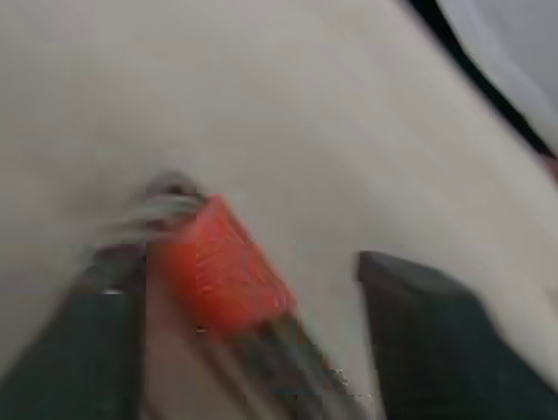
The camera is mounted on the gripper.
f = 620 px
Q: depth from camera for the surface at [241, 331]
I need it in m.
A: 0.11 m.
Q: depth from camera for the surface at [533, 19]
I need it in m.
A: 0.56 m.
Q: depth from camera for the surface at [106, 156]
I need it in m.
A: 0.11 m.
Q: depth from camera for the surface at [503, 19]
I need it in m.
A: 0.57 m.
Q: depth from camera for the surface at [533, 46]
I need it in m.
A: 0.56 m.
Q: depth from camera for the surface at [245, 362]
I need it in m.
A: 0.11 m.
